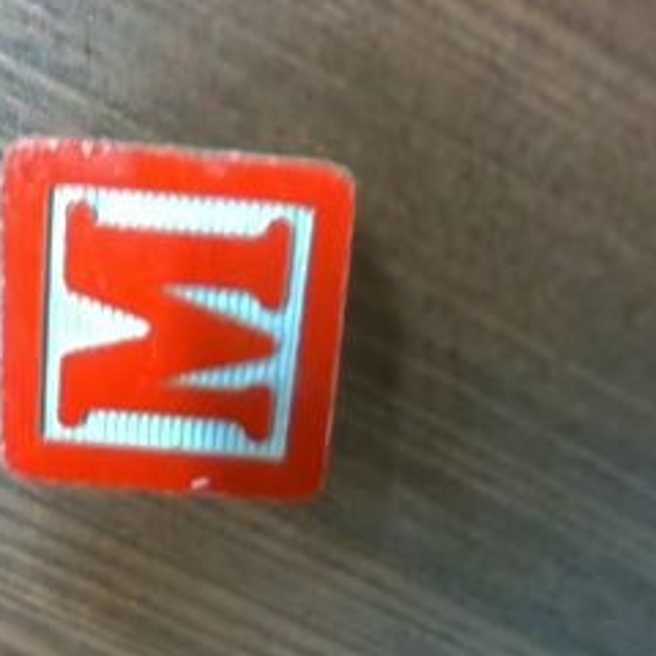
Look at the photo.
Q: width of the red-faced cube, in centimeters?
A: Best guess: 3.0 cm.
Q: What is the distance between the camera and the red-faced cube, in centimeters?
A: Somewhere near 7.6 cm.
